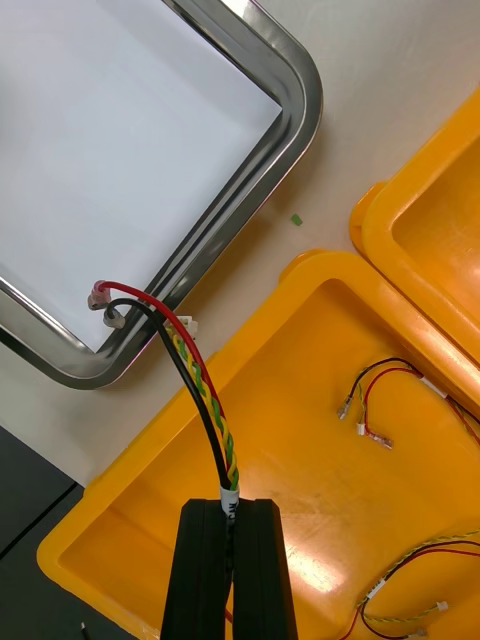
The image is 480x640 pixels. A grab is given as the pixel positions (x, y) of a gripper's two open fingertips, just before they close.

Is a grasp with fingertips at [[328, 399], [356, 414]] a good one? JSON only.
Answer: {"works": true}

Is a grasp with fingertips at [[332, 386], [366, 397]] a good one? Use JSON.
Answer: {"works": true}

